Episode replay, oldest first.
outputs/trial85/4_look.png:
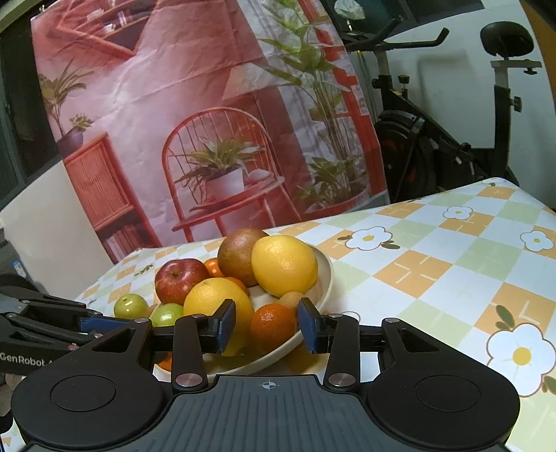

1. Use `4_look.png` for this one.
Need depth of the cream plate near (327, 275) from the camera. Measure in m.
0.229 m
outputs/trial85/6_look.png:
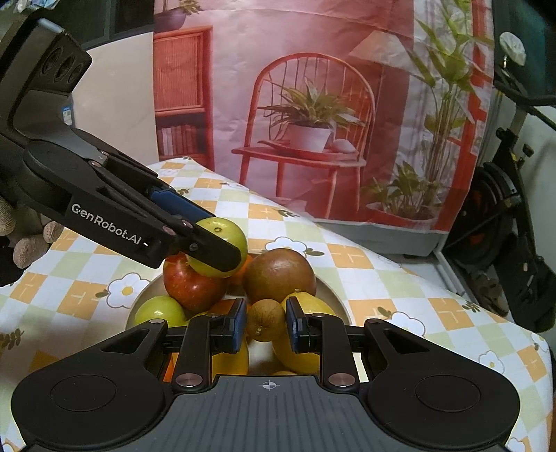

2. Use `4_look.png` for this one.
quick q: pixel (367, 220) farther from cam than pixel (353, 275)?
yes
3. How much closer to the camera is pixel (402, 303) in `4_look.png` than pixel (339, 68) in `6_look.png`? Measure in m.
0.499 m
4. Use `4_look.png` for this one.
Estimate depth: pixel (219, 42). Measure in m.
0.789 m
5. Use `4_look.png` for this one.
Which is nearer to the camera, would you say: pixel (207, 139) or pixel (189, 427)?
pixel (189, 427)
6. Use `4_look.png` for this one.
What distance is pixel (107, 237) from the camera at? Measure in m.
0.873 m
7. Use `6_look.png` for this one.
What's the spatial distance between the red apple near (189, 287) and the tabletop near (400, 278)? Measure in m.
0.275 m
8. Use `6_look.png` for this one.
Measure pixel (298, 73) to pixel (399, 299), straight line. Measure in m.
0.753 m
